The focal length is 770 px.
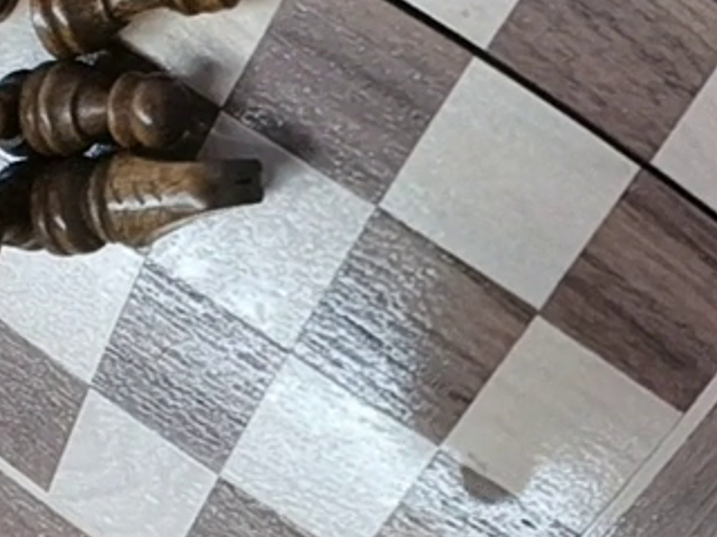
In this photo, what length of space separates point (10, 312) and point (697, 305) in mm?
127

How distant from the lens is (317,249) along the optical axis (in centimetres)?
12.6

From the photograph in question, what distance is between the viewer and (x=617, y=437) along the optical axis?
12.2 cm

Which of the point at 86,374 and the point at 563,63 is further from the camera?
the point at 86,374

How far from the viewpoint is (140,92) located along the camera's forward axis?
110 millimetres

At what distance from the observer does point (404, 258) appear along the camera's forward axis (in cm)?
12.3

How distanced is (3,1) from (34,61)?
1.3 centimetres

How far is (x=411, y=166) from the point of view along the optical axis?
11.9 cm

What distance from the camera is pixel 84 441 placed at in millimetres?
145

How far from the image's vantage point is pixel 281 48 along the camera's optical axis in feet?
0.393

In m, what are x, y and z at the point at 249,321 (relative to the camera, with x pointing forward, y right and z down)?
(0.131, -0.019, 0.009)

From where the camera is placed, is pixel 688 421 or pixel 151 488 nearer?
pixel 688 421

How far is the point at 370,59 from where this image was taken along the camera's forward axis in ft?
0.385

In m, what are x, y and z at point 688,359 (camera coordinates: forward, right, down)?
(0.116, 0.054, 0.014)

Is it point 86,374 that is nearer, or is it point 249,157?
point 249,157

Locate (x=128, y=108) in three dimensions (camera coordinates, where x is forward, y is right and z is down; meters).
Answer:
(0.111, -0.035, -0.024)

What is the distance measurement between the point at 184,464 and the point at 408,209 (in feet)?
0.214

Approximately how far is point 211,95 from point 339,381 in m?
0.053

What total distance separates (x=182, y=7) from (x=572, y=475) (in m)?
0.100

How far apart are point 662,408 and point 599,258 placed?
0.028 m

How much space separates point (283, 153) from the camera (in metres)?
0.124
